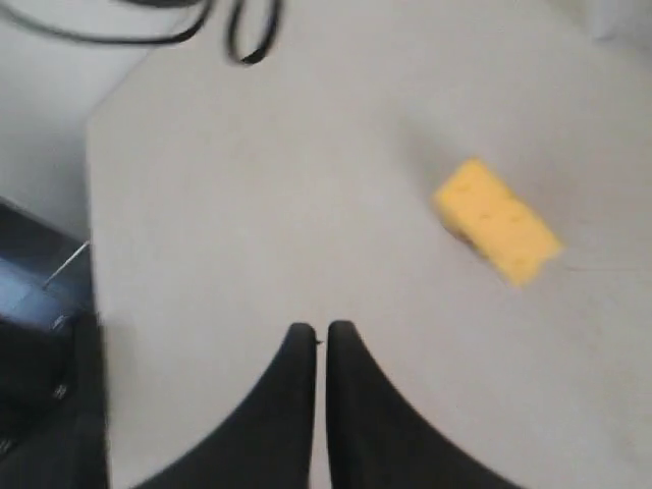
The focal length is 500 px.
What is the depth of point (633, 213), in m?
0.270
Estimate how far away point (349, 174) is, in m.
0.410
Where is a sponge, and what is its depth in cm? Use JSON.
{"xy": [481, 211], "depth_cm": 28.0}
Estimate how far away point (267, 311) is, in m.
0.388
